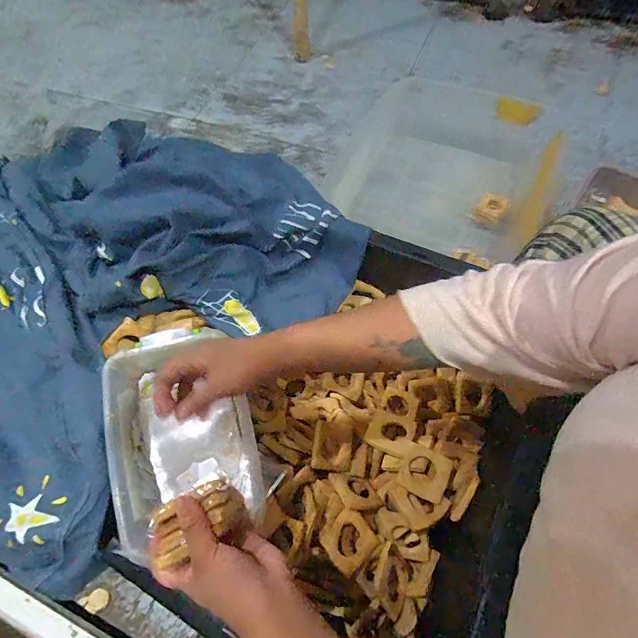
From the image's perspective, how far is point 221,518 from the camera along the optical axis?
0.315m

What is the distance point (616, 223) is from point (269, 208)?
0.435 metres

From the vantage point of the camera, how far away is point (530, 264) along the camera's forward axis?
32.0cm

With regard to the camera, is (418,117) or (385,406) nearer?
(385,406)

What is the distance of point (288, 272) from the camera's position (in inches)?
22.69

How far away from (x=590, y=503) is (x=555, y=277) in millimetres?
154

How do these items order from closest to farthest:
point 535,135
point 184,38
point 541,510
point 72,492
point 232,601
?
point 541,510, point 232,601, point 72,492, point 535,135, point 184,38

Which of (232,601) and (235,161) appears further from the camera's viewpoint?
(235,161)

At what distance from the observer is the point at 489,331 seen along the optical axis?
0.307m

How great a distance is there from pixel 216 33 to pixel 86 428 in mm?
1576

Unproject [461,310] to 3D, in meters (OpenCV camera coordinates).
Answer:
(0.114, -0.007, 0.316)

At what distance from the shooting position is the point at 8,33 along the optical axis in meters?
1.379

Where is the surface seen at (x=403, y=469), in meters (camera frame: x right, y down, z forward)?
(0.109, 0.194, 0.506)

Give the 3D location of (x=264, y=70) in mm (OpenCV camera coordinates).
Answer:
(-191, -878, 1386)

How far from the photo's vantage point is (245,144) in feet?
3.967

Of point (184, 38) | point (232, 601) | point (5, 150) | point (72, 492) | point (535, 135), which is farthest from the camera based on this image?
point (184, 38)

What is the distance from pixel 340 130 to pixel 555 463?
121.0 cm

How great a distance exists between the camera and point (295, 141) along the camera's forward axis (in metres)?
1.226

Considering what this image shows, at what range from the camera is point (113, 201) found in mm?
527

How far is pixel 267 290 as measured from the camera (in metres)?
0.579

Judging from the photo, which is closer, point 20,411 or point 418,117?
point 20,411

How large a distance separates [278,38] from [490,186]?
921 millimetres

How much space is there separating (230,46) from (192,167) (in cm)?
121.5
